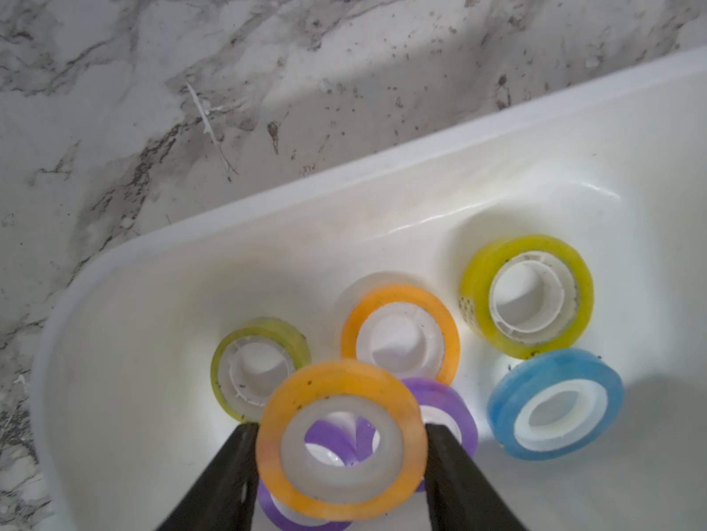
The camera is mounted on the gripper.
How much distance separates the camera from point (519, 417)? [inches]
5.2in.
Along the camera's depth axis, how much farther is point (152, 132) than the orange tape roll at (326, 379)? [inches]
2.2in.
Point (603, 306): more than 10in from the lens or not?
No.
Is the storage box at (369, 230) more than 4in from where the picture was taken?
Yes.
